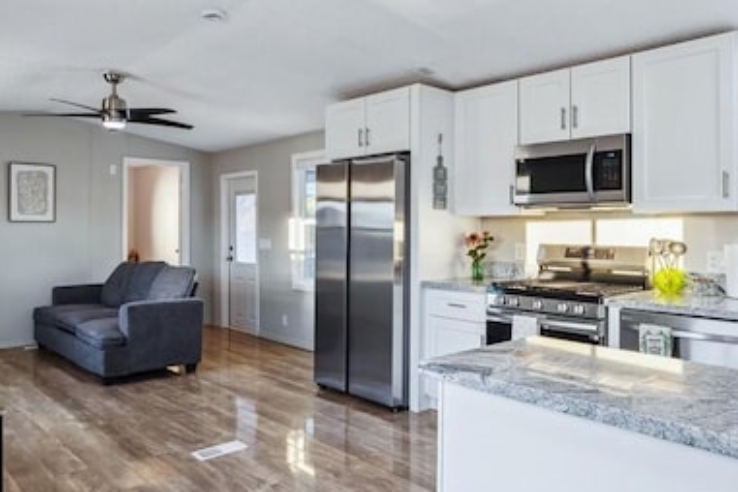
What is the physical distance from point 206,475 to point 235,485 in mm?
213

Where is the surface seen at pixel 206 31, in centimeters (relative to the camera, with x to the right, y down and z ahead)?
(-100, -133, 375)

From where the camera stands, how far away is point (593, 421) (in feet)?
4.08

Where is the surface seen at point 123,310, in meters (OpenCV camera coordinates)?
(-1.99, 0.52, 5.14)

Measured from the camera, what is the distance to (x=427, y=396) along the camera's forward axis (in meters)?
4.22

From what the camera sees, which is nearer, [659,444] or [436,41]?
[659,444]

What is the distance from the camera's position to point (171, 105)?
18.9 ft

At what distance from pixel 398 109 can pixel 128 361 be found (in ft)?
9.70

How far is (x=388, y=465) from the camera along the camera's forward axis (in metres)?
3.30

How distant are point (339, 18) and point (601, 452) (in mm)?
2800

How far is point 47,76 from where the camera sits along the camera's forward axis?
4849 mm

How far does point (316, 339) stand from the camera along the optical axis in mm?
4794

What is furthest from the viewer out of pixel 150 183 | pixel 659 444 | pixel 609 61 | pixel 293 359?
pixel 150 183

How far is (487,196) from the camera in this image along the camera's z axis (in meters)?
4.20

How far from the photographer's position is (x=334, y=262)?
15.1ft

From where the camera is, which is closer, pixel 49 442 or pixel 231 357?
pixel 49 442

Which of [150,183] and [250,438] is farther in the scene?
[150,183]

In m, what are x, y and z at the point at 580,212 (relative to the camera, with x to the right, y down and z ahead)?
(1.41, -0.23, 4.02)

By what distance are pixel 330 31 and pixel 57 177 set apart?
15.2ft

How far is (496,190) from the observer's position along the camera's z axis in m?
4.13

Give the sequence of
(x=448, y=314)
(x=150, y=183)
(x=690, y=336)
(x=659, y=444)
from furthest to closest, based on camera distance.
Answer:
(x=150, y=183)
(x=448, y=314)
(x=690, y=336)
(x=659, y=444)

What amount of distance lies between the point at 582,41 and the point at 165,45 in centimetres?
266

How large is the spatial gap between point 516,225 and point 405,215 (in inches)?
34.0
